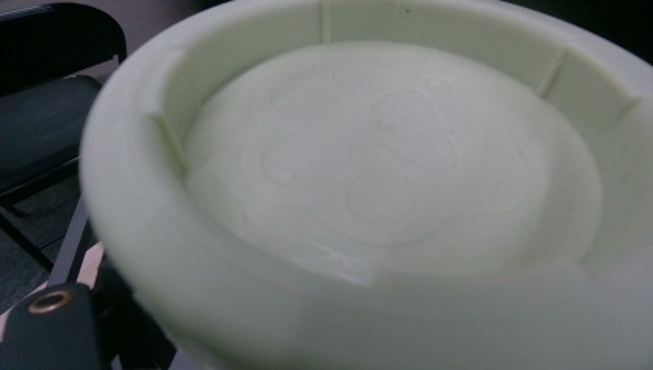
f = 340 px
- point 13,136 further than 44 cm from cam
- Yes
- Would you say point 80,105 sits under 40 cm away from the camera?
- No
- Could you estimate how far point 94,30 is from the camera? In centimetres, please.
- 78.1 cm
